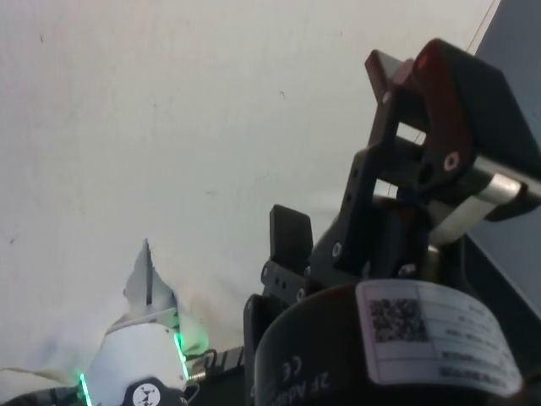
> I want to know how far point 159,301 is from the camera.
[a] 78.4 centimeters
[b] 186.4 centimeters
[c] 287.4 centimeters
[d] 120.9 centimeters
a
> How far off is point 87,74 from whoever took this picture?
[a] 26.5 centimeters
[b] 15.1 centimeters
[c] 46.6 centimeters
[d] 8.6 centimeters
c
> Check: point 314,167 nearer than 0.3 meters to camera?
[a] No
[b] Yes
a
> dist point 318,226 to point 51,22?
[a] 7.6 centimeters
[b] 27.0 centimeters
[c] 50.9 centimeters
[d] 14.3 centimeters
c
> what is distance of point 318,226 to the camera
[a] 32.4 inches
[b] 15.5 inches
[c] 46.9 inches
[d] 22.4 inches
a
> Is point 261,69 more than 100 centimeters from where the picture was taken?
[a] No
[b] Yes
a
